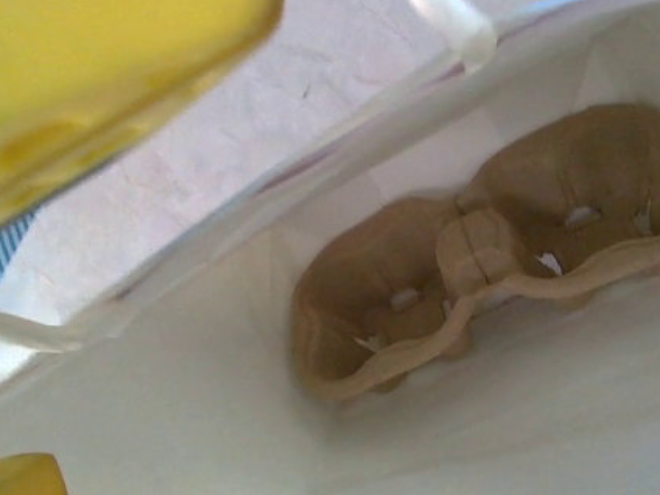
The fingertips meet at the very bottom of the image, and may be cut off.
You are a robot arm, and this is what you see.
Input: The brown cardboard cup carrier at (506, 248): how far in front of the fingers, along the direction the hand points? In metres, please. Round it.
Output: Approx. 0.19 metres
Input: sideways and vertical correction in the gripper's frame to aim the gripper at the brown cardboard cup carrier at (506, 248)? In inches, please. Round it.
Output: 3 inches to the right / 2 inches down
